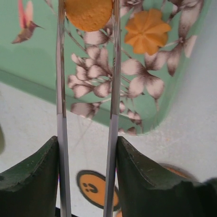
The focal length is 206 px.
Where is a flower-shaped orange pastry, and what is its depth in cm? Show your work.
Pixel: (147, 31)
Endpoints: (133, 16), (161, 47)
Span in pixels = √((161 − 133)² + (47 − 16)²) = 42 px
Real span ≈ 4.1 cm
Depth = focal length × real span / span in pixels = 206 × 4.1 / 42 = 20.1 cm
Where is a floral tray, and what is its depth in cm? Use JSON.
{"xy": [24, 62], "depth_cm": 30.7}
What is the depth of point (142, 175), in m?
0.077
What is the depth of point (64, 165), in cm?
12.3
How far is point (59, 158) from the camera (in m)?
0.126
